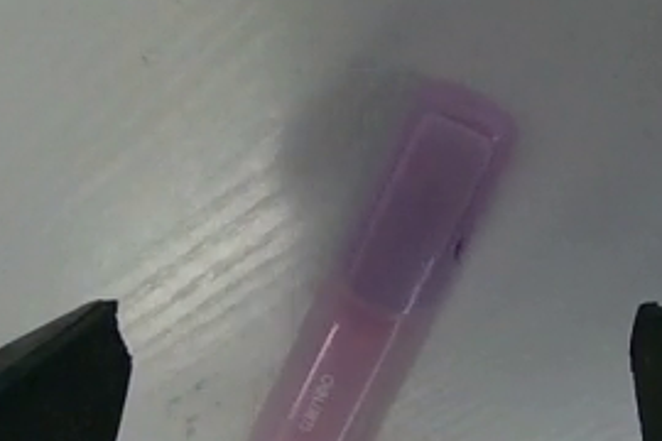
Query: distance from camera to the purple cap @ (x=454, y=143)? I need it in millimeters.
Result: Roughly 192 millimeters from the viewpoint.
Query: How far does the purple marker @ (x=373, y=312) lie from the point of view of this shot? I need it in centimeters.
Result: Roughly 20.4 centimeters.
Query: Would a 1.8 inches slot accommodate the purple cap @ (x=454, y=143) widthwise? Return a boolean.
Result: True
